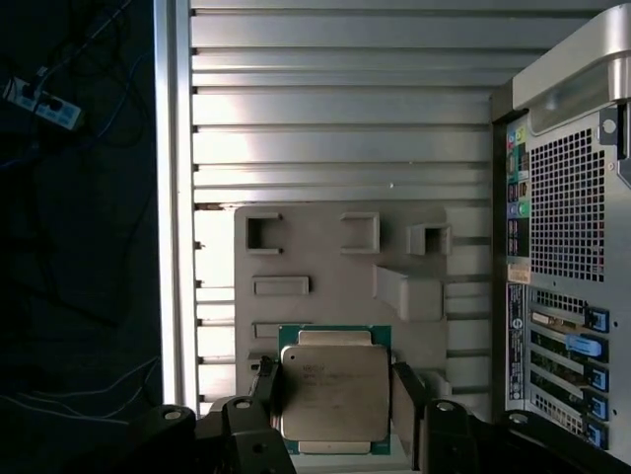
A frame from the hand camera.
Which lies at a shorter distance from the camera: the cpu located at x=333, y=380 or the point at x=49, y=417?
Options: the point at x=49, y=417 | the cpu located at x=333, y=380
the cpu located at x=333, y=380
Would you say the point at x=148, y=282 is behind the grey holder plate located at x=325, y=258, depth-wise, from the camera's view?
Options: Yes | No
Yes
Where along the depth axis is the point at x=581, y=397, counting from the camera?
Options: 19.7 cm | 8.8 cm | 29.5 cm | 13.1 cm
29.5 cm
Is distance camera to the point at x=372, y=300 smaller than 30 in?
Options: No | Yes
Yes
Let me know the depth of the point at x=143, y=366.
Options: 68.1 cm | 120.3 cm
120.3 cm
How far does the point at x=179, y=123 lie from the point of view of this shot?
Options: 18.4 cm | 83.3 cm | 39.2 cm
39.2 cm
